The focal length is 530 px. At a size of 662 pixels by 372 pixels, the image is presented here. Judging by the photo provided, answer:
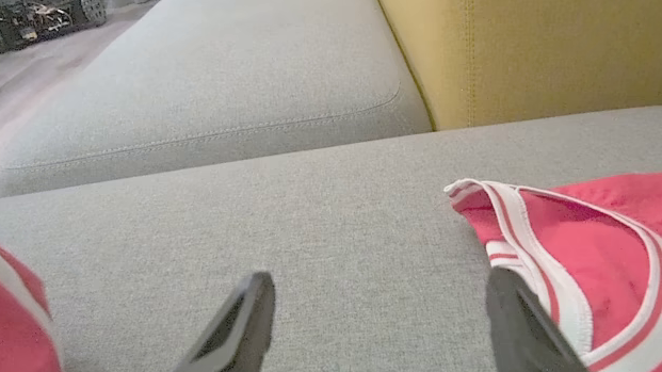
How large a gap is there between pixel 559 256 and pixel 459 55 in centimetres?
38.5

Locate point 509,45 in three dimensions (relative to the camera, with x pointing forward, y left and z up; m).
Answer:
(0.549, -0.185, 0.145)

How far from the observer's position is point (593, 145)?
39.1 cm

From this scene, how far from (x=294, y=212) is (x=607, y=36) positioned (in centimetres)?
39.4

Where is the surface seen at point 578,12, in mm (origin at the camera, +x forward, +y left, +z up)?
(525, -247, 173)

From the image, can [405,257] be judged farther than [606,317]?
Yes

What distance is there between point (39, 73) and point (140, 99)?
2.167 m

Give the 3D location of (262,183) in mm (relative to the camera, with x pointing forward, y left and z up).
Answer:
(419, 53, 1)

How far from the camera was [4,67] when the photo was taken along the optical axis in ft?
9.212

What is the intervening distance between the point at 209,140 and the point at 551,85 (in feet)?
1.301

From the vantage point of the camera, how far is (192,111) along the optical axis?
26.80 inches

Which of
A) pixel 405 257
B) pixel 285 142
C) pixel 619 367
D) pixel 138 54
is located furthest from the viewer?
pixel 138 54

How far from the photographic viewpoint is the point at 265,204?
0.383m

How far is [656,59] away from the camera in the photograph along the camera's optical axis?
549 millimetres

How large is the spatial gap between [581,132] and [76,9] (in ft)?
11.224

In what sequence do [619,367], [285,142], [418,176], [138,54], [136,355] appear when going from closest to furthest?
[619,367], [136,355], [418,176], [285,142], [138,54]

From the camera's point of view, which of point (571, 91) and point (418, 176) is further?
point (571, 91)

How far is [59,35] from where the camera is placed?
3.218 meters

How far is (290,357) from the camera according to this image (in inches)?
9.84

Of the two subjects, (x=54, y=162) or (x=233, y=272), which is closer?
(x=233, y=272)

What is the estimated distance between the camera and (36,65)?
2.691m

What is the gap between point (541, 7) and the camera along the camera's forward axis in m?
0.526

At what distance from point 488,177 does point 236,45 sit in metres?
0.570
